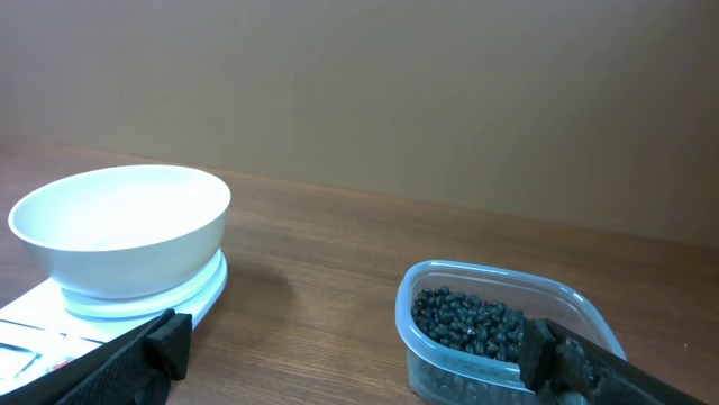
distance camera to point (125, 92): 64 cm
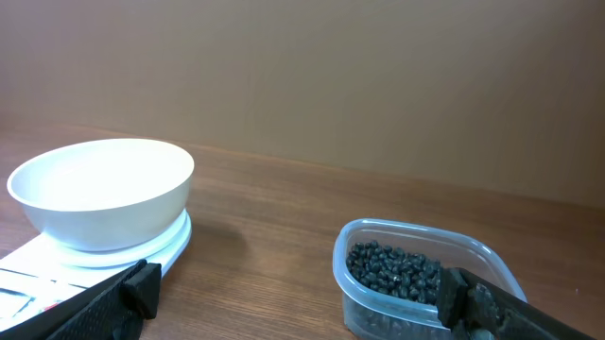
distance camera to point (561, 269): 41 cm
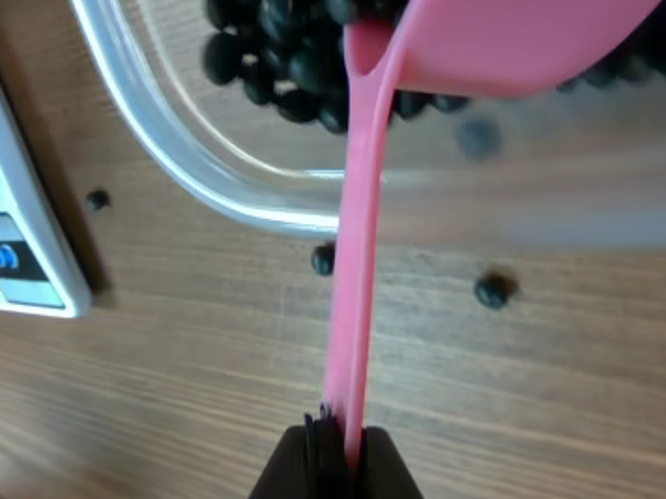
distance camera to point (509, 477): 21 cm
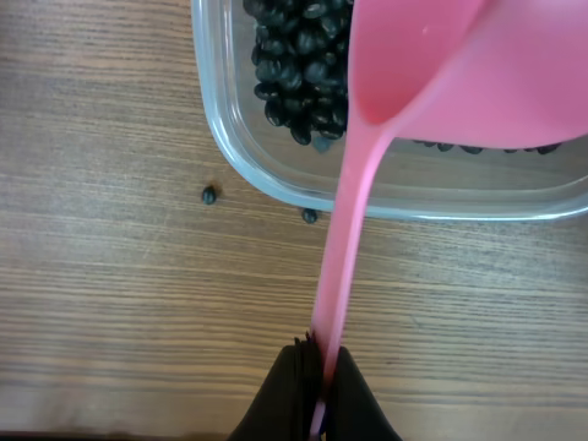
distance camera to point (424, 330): 29 cm
